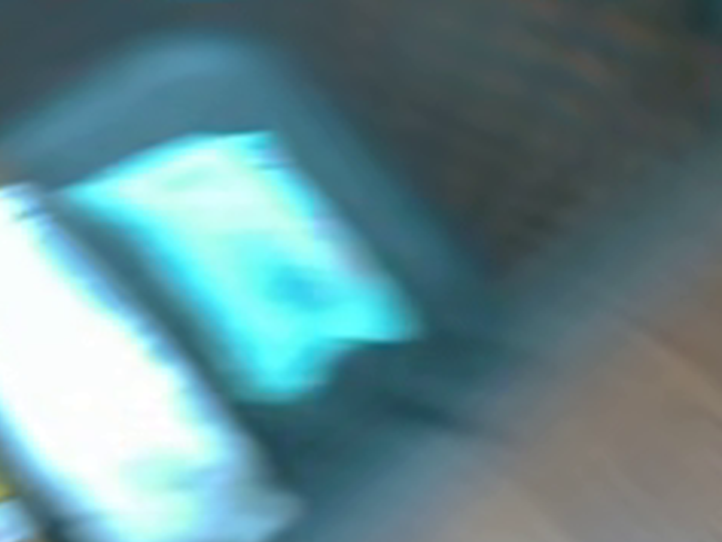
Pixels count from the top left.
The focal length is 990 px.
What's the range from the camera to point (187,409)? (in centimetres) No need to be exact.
43 cm
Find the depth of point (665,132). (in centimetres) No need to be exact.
31 cm
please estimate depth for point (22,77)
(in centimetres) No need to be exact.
47 cm
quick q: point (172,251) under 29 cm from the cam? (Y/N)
N
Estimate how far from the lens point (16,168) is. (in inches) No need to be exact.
19 in
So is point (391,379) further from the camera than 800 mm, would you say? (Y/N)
N
